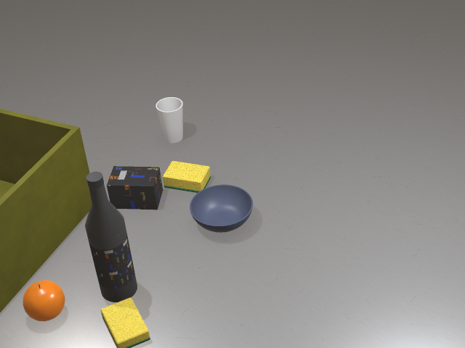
**Question:** How far from the camera would you say the spot at (47,116) is in m? Number only.
**Answer:** 2.17

**Question:** what depth is the bottle @ (109,244) at
Report lengths in m. Number only.
**Answer:** 1.51

**Question:** Quick one: the sponge @ (125,324) or the cup @ (171,118), which is farther out from the camera?
**Answer:** cup

**Question:** Checking: how far is the spot at (115,175) from my camera right now in m? Number only.
**Answer:** 1.82

**Question:** Judging by depth only, is the spot at (144,223) nearer to the viewer than the spot at (321,80)? Reply YES or NO.
**Answer:** YES.

**Question:** Not the pixel distance, the real one: how far is the spot at (216,188) from the bottle @ (109,244) in m? Number only.
**Answer:** 0.37

**Question:** What's the spatial distance between the cup @ (171,118) and the sponge @ (125,324) in m? Number only.
**Answer:** 0.62

**Question:** Give me the depth of the box @ (135,187). Report lengths in m. Number only.
**Answer:** 1.79

